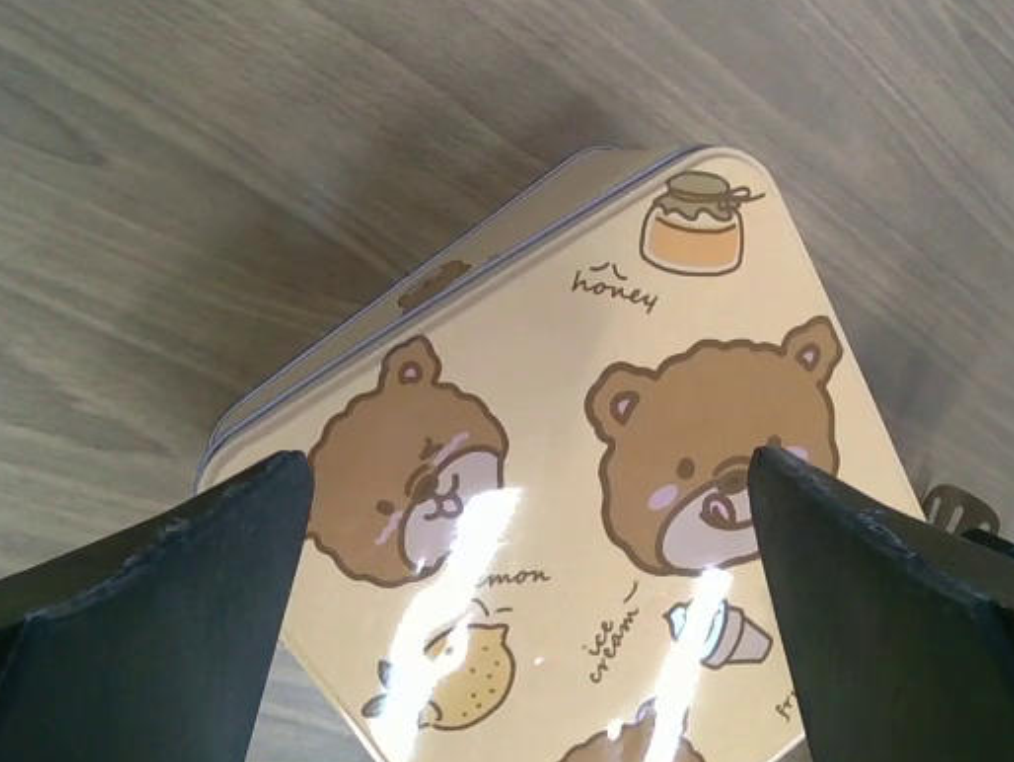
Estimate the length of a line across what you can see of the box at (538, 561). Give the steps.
Physical size: about 17.7 cm
Edge pixels: (339, 708), (843, 337)
Size in the image = sqrt((843 - 339)^2 + (708 - 337)^2) = 626 px
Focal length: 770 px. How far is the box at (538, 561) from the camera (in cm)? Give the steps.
Depth = focal length * physical size / size in the image = 770 * 17.7 / 626 = 21.8 cm
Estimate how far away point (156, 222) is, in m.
0.22
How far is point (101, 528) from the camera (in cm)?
23.5
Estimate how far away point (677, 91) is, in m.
0.28
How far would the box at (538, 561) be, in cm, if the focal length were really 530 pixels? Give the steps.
Depth = focal length * physical size / size in the image = 530 * 17.7 / 626 = 15.0 cm
